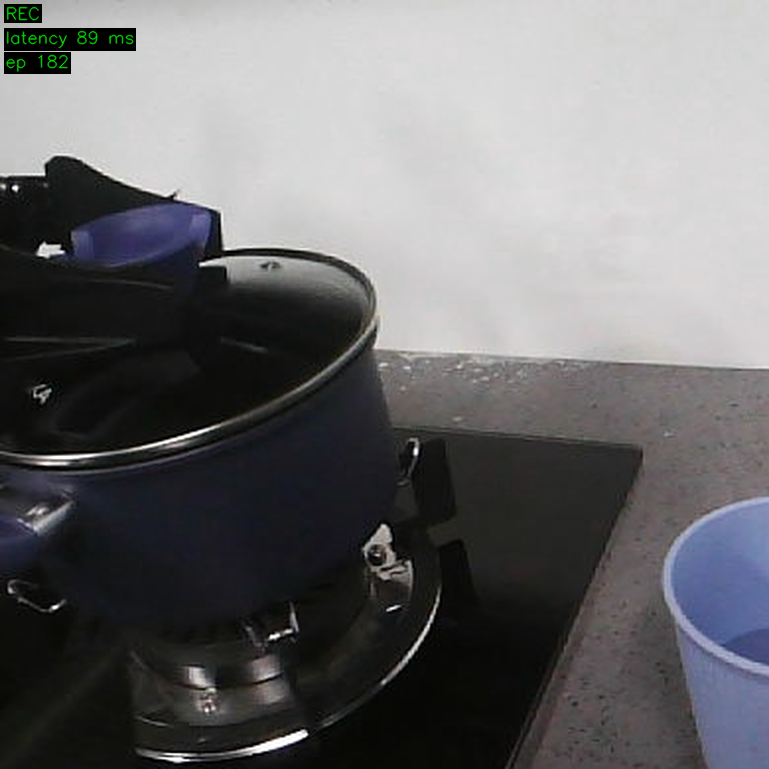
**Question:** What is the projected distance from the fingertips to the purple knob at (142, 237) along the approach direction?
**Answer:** 261 mm

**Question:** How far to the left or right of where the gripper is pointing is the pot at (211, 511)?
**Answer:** left: 92 mm

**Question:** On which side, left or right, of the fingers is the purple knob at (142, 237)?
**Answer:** left

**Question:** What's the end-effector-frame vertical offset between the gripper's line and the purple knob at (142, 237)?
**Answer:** up: 20 mm

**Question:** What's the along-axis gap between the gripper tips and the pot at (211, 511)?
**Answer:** 194 mm

